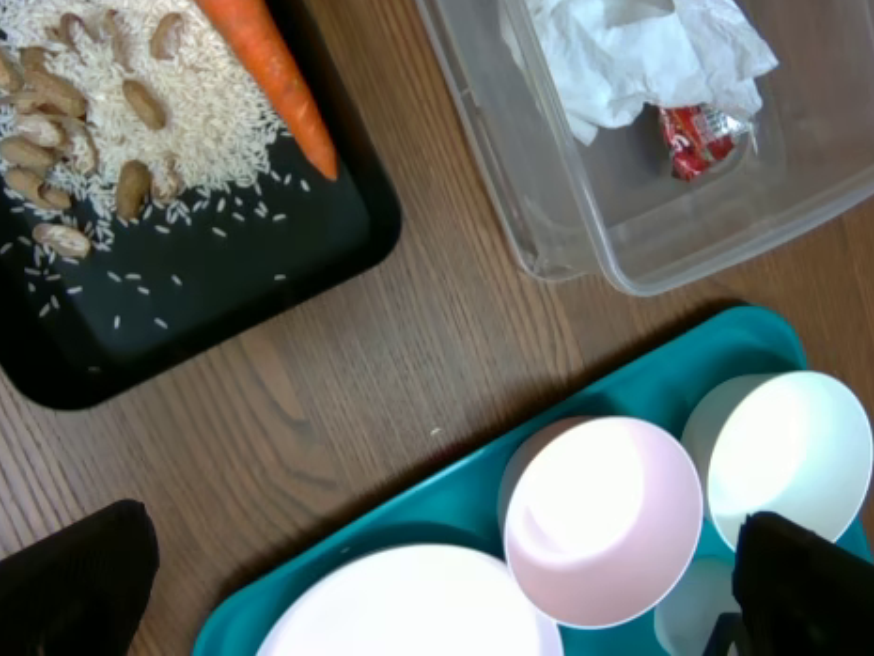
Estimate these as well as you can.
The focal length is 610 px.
A hand reaching in from which edge of the photo is more likely to knock the orange carrot, left or right? Return JSON. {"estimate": "left"}
If a laser dot intended for the orange carrot fell on the shiny red snack wrapper, would the dot be off to the right or left of where it should be? Return JSON. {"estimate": "right"}
Do you disagree or agree: the gripper isn't to the right of the shiny red snack wrapper in the wrist camera image. Return JSON. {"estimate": "agree"}
Going from the bottom of the image toward the top, which do you get to later: the shiny red snack wrapper or the orange carrot? Return JSON. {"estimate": "the orange carrot"}
